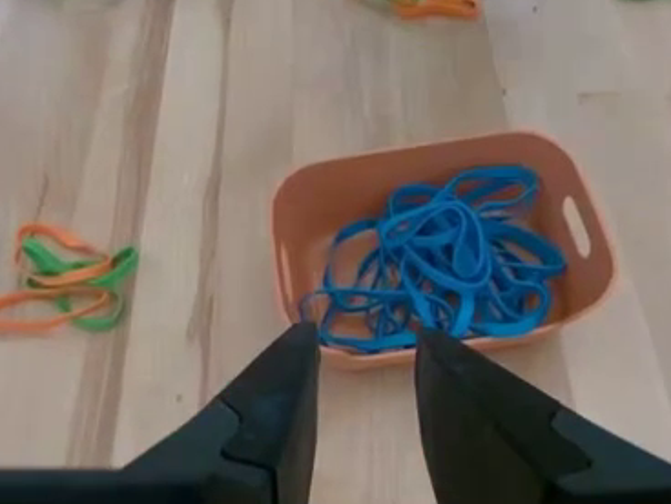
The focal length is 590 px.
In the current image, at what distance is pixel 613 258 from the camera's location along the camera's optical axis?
0.266 meters

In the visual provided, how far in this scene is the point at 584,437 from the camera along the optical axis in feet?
0.220

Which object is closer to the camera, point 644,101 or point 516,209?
point 516,209

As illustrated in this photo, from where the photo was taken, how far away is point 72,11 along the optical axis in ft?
1.515

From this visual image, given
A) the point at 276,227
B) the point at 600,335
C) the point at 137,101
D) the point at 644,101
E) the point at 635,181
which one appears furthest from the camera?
the point at 137,101

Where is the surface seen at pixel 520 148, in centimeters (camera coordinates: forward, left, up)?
(30.9, -9.6, 5.4)

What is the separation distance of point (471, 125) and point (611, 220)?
4.07 inches

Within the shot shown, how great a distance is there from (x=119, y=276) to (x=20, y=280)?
0.208ft

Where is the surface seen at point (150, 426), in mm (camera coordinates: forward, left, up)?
(304, 96, -90)

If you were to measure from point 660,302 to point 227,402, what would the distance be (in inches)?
12.22

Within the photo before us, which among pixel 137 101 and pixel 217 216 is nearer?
pixel 217 216

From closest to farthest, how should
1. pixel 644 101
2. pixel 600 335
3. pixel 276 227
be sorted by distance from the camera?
pixel 276 227 < pixel 600 335 < pixel 644 101

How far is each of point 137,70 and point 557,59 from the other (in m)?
0.297

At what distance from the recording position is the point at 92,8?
0.463m

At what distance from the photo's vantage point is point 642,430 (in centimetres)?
29.0

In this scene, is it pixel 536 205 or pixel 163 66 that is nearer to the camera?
pixel 536 205

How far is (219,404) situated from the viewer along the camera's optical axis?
0.072 metres

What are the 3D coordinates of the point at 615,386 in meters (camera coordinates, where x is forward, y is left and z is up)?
(0.301, -0.140, -0.067)

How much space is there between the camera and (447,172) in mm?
320

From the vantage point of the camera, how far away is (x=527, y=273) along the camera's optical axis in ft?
1.007

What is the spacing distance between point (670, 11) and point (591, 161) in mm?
151

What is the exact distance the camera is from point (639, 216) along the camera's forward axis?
0.346m
